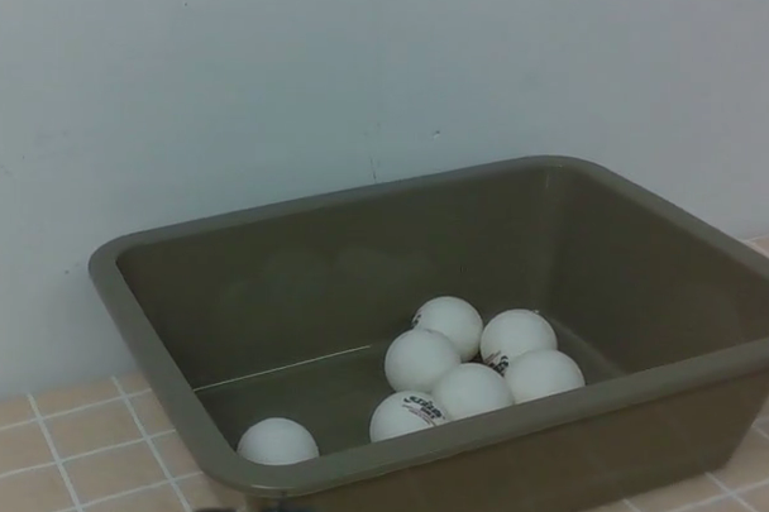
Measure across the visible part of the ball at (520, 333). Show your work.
True size ≈ 3.9 cm
Opposite edges: (481, 354), (546, 321)
Size in the image = √((546 − 481)² + (354 − 321)²) = 73 px
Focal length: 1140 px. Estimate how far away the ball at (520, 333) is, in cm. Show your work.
Distance = focal length × true size / size in the image = 1140 × 3.9 / 73 = 60.9 cm
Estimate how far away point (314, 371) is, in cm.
65.3
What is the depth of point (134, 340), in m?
0.519
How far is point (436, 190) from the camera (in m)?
0.645
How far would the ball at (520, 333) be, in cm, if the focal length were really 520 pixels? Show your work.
Distance = focal length × true size / size in the image = 520 × 3.9 / 73 = 27.8 cm
